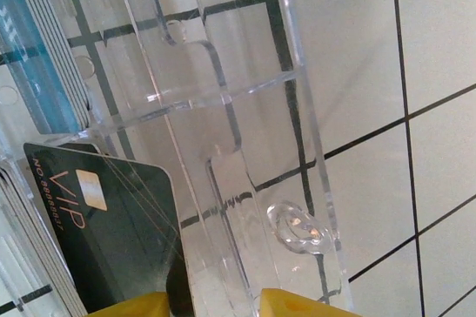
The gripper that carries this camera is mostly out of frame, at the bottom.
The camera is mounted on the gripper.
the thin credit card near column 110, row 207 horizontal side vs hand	left
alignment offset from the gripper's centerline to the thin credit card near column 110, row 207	left 0.028 m, up 0.024 m
